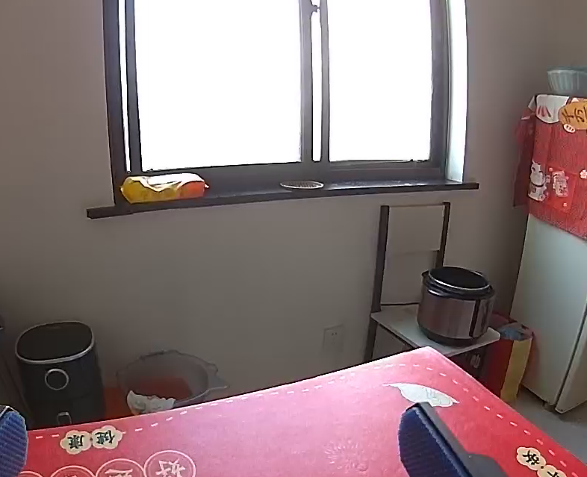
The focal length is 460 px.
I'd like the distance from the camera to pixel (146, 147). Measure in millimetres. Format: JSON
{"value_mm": 1398}
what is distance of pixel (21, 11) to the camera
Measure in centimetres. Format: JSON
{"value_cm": 101}
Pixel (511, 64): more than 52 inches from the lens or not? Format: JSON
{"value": true}
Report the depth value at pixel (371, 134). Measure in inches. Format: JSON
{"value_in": 71}
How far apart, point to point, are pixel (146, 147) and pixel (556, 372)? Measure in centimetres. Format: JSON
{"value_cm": 193}
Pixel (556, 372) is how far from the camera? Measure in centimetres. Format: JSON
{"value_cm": 178}
